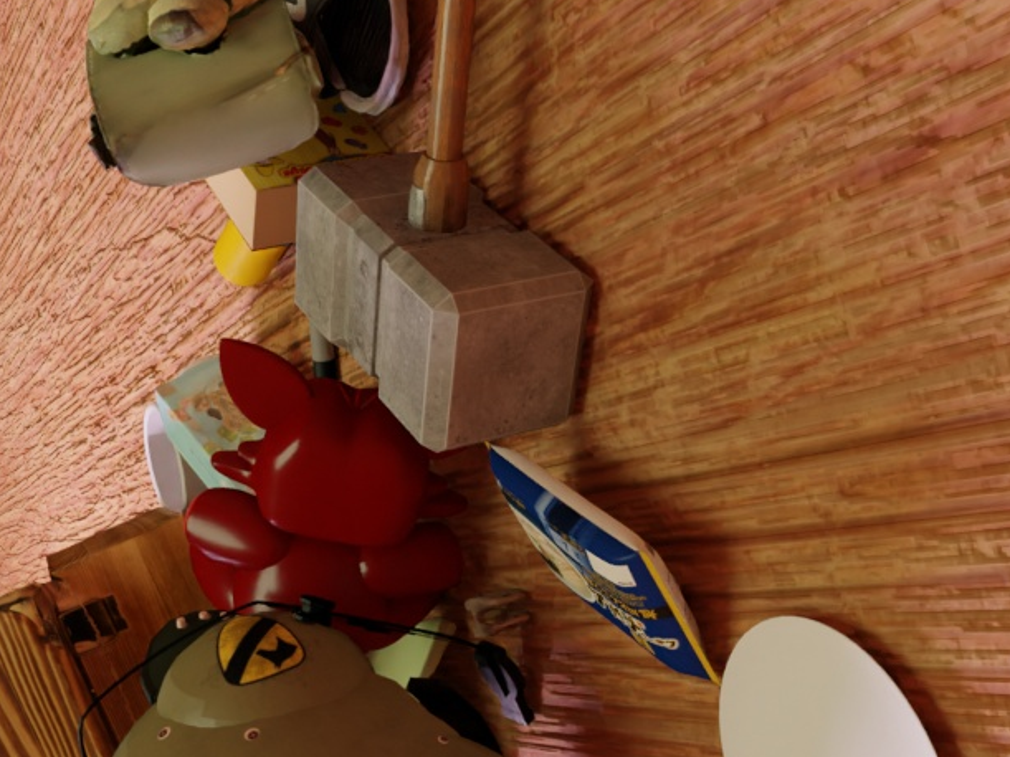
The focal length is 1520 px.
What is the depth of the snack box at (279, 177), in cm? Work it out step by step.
Edge pixels: (232, 222), (373, 124)
Actual size ~ 10.0 cm
Size in the image = sqrt((373 - 232)**2 + (222 - 124)**2) = 172 px
Distance = focal length * actual size / size in the image = 1520 * 10.0 / 172 = 88.4 cm
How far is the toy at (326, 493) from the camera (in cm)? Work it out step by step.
Edge pixels: (193, 499), (463, 576)
Actual size ~ 15.8 cm
Size in the image = sqrt((463 - 193)**2 + (576 - 499)**2) = 281 px
Distance = focal length * actual size / size in the image = 1520 * 15.8 / 281 = 85.5 cm
